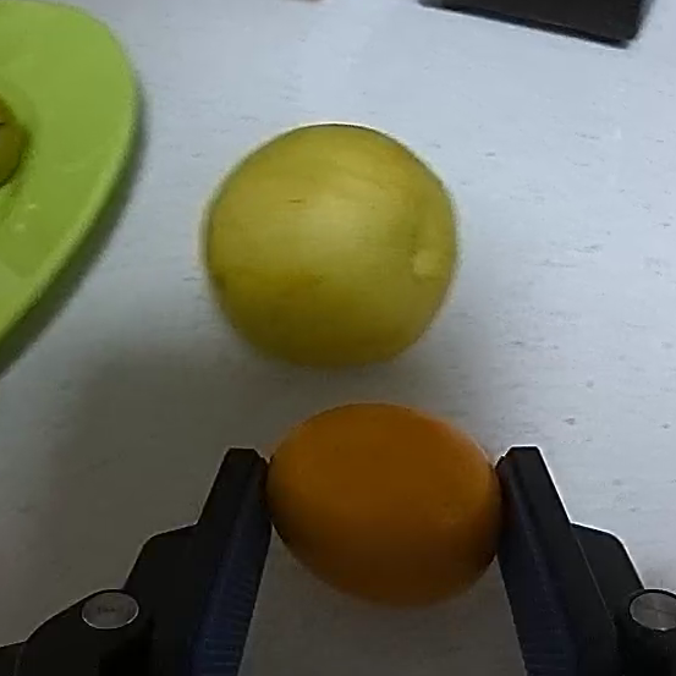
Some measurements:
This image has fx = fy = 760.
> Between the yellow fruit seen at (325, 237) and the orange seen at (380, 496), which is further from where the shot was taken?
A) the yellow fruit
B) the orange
A
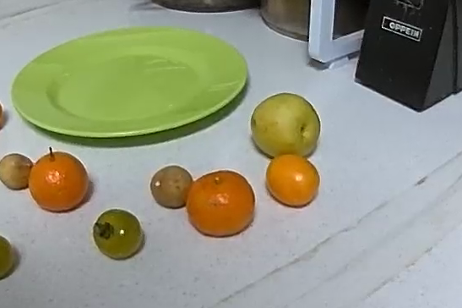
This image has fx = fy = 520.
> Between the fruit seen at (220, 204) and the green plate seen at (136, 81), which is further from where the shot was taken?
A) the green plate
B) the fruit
A
